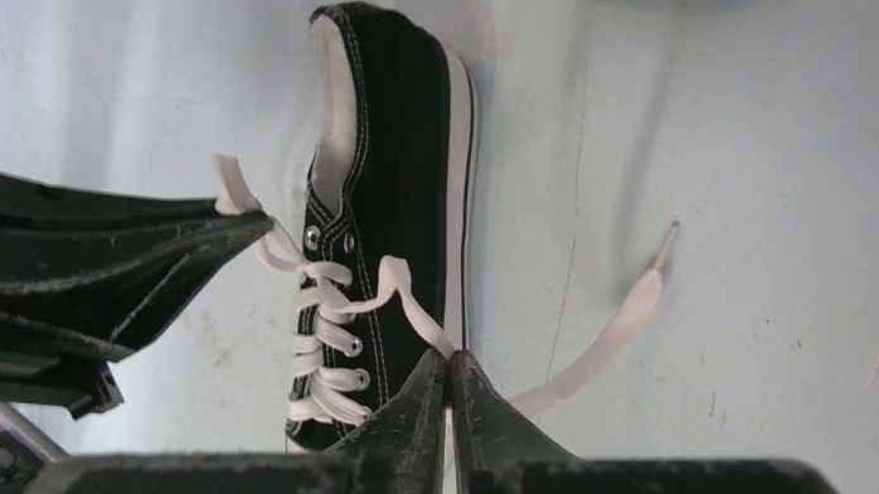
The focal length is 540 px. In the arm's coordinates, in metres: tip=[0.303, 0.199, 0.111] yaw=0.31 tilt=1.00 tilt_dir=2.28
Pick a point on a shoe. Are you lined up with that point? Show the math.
Shoe: pixel (391, 179)
Spot straight below the gripper: (573, 334)
Offset right in the image ≈ -0.066 m
Offset up in the image ≈ 0.068 m
Image right, in the arm's axes = (cos(yaw), sin(yaw)) = (cos(0.31), sin(0.31)) = (0.952, 0.305)
Image up, in the arm's axes = (-sin(yaw), cos(yaw)) = (-0.305, 0.952)
Move = offset right × image right + offset up × image up = -0.066 × (0.952, 0.305) + 0.068 × (-0.305, 0.952) = (-0.084, 0.045) m
New position = tip + move = (0.303, 0.199) + (-0.084, 0.045) = (0.219, 0.244) m
Distance to move = √((-0.084)² + 0.045²) = 0.095 m
Lined up (within 0.02 m)? 0.095 ≥ 0.02, so no
